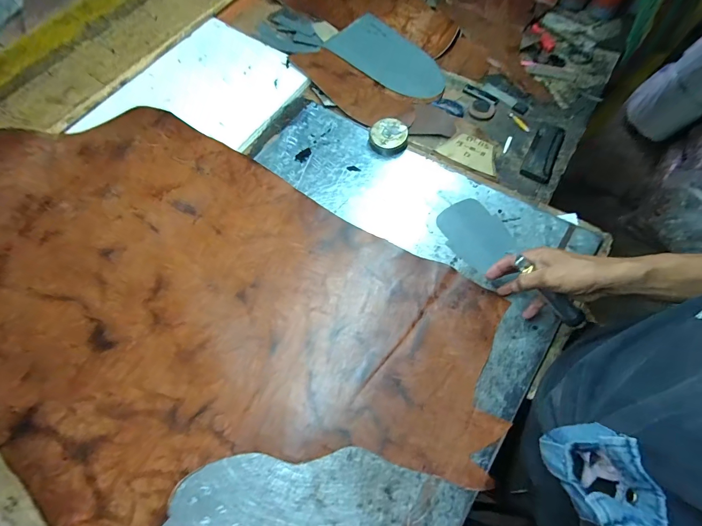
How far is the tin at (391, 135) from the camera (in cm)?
67.5
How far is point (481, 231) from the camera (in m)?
0.590
